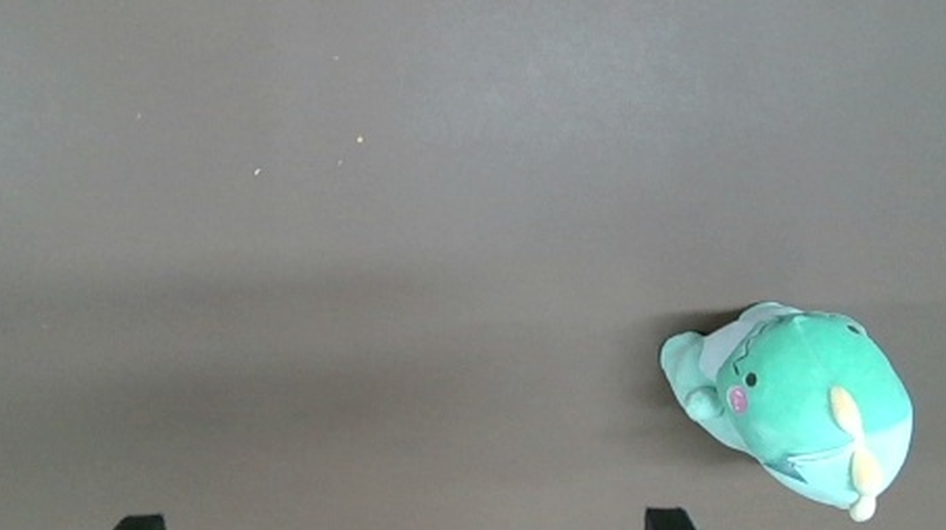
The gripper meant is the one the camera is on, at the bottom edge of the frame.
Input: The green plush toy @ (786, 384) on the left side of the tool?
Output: No.
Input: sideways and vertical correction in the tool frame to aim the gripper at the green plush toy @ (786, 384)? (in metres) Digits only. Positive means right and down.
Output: [0.199, 0.061]
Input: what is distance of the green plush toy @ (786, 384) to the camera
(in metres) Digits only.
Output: 0.458
